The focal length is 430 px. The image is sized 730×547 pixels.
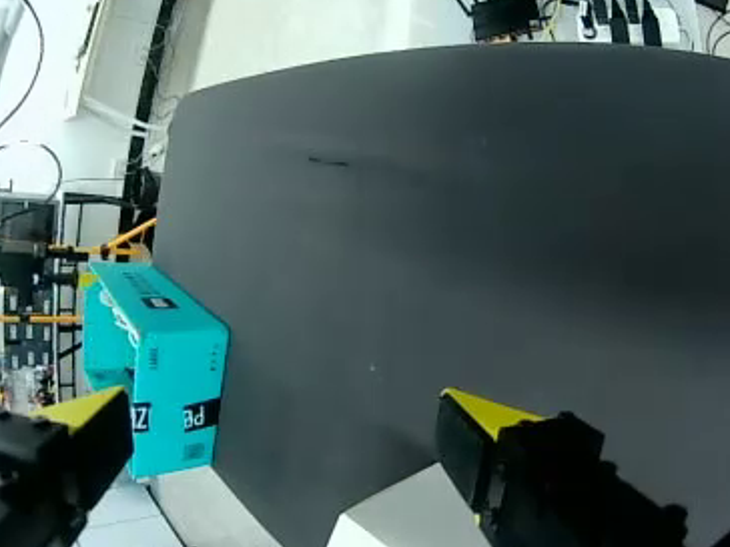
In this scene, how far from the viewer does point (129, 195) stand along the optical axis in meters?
3.001

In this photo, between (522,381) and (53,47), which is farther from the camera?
(53,47)

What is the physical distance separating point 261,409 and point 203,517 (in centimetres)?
239.8

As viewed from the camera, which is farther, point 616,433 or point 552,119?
point 552,119

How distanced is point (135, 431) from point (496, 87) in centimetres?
67.1

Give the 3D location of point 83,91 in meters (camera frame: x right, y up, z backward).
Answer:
(-1.734, 1.154, -2.037)

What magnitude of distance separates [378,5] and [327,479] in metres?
1.601

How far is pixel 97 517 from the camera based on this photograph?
94.50 inches

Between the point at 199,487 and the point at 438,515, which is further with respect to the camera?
the point at 199,487

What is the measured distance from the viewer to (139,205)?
2308mm

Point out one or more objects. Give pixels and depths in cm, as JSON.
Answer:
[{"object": "teal box", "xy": [159, 371], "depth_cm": 56.8}, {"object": "mat", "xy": [530, 241], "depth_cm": 34.2}]

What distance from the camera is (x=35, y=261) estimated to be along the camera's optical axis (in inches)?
21.21

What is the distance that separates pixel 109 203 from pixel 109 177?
0.905 ft

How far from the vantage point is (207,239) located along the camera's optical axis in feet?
2.306

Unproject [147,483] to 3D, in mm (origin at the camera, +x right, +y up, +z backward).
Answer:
(-1751, -1857, -2931)

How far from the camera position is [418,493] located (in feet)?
1.078

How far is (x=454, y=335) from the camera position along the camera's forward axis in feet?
1.280

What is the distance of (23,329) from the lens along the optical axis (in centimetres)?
219.3
